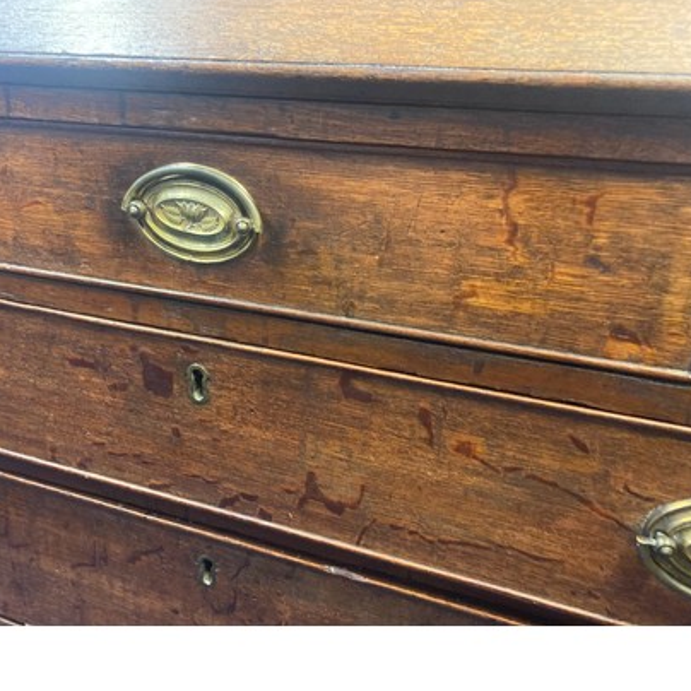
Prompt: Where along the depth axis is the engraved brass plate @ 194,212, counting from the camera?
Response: 28.0 inches

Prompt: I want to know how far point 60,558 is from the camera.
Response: 35.0 inches

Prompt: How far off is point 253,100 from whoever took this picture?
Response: 26.5 inches

